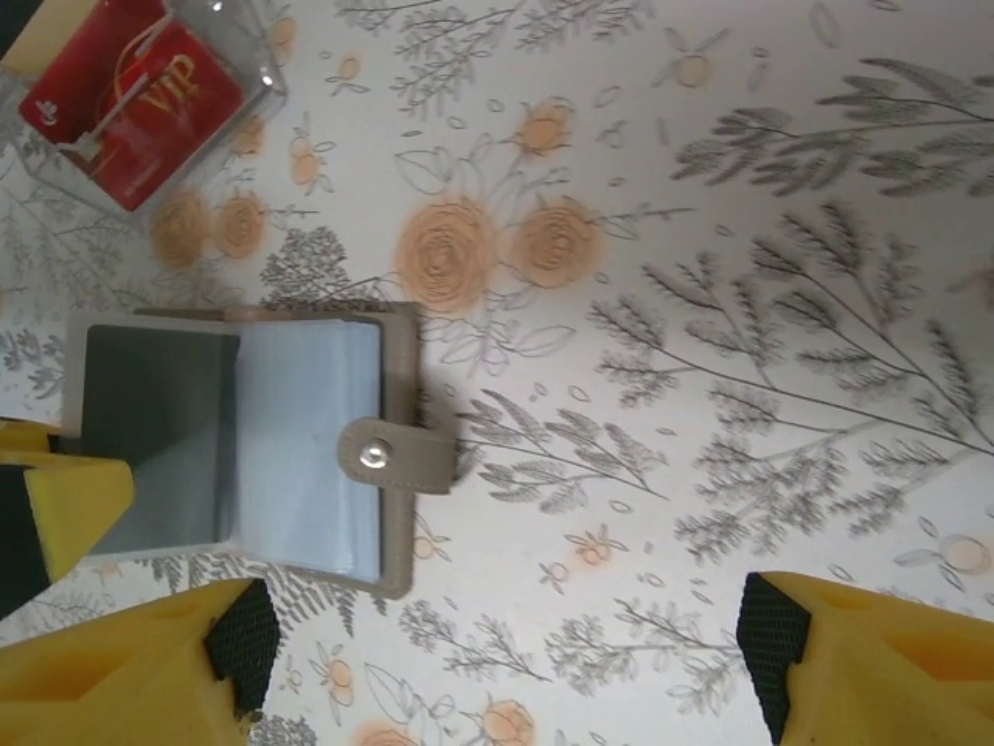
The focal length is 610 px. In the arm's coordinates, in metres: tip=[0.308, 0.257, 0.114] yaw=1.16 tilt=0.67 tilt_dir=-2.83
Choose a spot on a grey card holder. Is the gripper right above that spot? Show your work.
Grey card holder: at (406, 459)
Spot straight below the gripper: (660, 504)
Error right in the image ≈ -0.077 m
Error up in the image ≈ 0.013 m
Image right, in the arm's axes = (cos(yaw), sin(yaw)) = (cos(1.16), sin(1.16)) = (0.399, 0.917)
Image up, in the arm's axes = (-sin(yaw), cos(yaw)) = (-0.917, 0.399)
Move = error right × image right + error up × image up = -0.077 × (0.399, 0.917) + 0.013 × (-0.917, 0.399) = (-0.043, -0.065) m
New position = tip + move = (0.308, 0.257) + (-0.043, -0.065) = (0.265, 0.192) m
Distance to move = √((-0.043)² + (-0.065)²) = 0.078 m
Lined up (within 0.02 m)? 0.078 ≥ 0.02, so no
